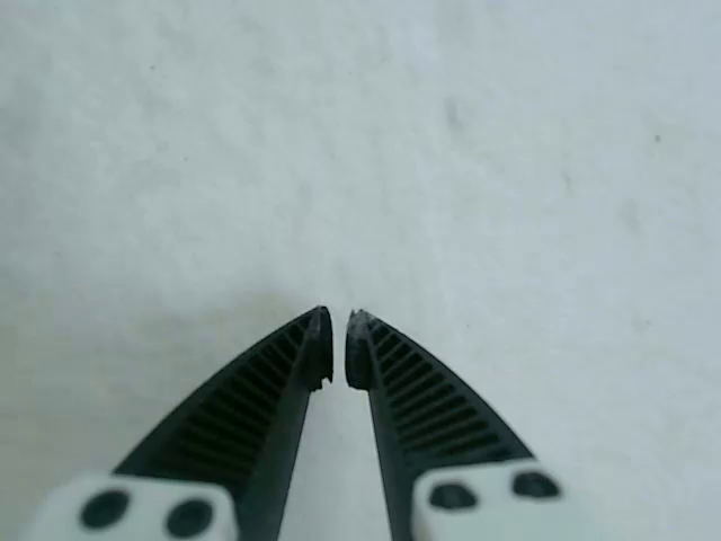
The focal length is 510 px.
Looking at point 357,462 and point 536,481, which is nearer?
point 536,481

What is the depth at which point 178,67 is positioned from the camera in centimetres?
17.0

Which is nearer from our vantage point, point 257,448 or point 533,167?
point 257,448

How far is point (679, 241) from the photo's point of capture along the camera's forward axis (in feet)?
0.661

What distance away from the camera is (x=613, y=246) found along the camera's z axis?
19.5cm

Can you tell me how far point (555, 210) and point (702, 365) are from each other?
0.083m

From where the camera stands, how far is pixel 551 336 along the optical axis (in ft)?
0.604

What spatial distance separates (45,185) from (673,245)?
0.223 metres

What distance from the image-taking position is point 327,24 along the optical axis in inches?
7.23

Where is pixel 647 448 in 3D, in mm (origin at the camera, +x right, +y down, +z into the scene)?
(100, 65, 186)

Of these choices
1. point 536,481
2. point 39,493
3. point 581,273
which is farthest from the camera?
point 581,273

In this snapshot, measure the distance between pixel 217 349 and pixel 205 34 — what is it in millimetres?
106

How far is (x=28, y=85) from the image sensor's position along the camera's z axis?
0.159 m

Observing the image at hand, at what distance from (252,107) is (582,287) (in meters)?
0.135

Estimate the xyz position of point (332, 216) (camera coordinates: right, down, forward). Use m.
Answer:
(-0.013, -0.018, 0.173)

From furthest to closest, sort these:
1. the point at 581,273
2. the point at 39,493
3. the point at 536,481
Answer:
the point at 581,273, the point at 39,493, the point at 536,481

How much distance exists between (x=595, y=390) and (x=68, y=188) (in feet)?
0.621

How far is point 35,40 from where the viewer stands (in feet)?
0.528

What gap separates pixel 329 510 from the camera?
0.523 ft

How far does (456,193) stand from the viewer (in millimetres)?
184

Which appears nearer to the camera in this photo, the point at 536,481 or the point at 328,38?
the point at 536,481

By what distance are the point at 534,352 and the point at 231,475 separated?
0.127 m

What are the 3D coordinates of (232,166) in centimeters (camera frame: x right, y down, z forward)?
(-4.6, -3.5, 16.9)
